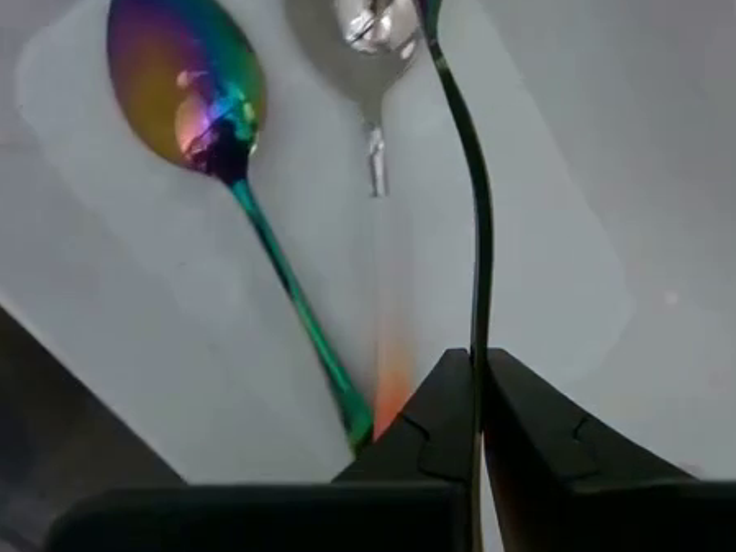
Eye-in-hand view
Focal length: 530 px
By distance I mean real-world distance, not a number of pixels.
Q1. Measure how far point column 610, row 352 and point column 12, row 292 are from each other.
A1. Roughly 18.3cm

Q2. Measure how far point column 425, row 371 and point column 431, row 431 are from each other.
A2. Roughly 10.0cm

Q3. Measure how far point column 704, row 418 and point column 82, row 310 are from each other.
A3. Roughly 21.4cm

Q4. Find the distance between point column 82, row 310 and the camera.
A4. Roughly 15.3cm

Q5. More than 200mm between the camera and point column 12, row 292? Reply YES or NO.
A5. NO

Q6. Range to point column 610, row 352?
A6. Roughly 17.9cm

